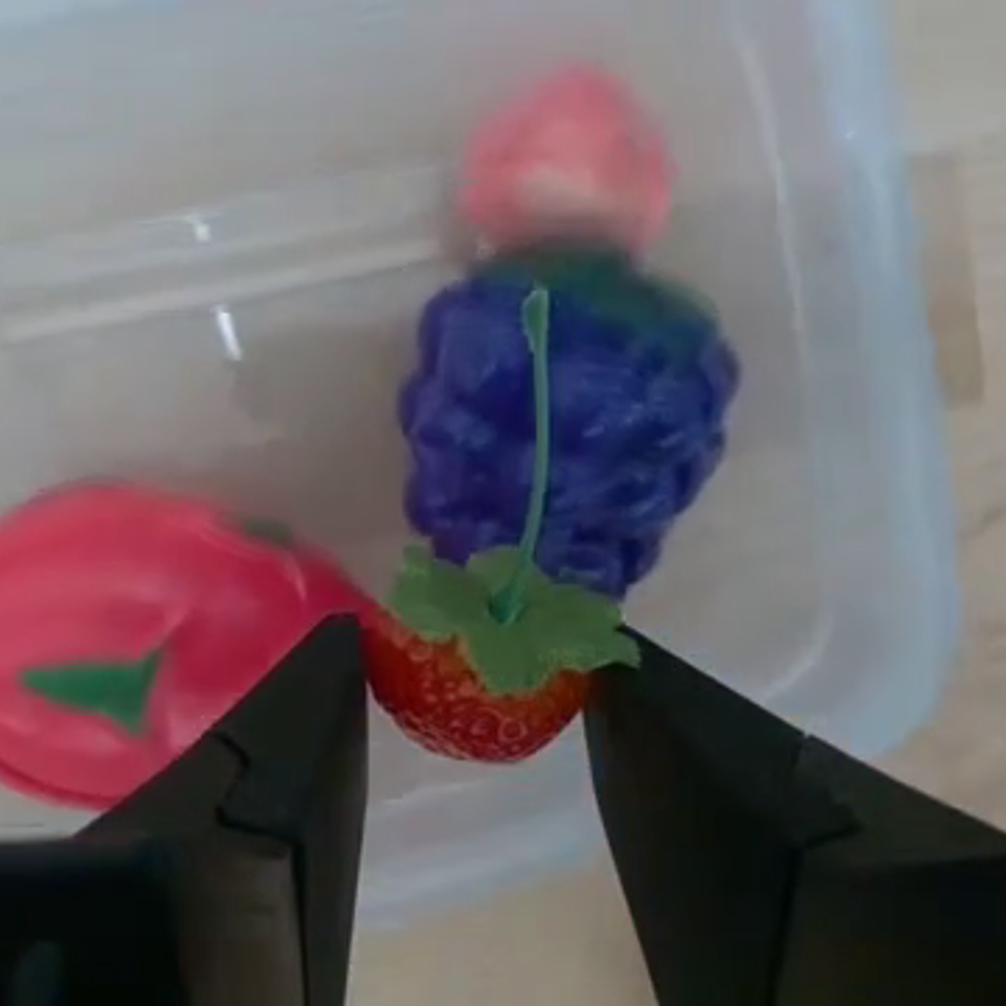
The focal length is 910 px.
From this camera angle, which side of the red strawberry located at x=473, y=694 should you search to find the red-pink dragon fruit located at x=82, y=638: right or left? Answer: left
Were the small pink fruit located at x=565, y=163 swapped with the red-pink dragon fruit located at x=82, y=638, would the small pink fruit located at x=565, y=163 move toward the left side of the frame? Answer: yes
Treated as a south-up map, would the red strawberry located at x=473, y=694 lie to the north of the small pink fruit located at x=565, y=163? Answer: yes
